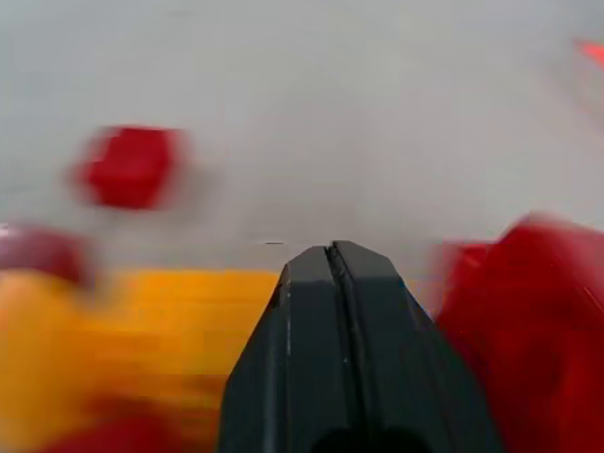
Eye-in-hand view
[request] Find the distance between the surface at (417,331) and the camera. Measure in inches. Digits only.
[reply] 2.7
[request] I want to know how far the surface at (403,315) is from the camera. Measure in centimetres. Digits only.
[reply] 6.9
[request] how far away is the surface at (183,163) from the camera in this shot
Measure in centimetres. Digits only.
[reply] 21.0
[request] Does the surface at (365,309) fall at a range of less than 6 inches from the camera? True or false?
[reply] True
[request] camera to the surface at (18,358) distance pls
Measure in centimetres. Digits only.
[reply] 11.2
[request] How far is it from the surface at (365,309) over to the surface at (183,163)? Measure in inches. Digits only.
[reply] 6.1
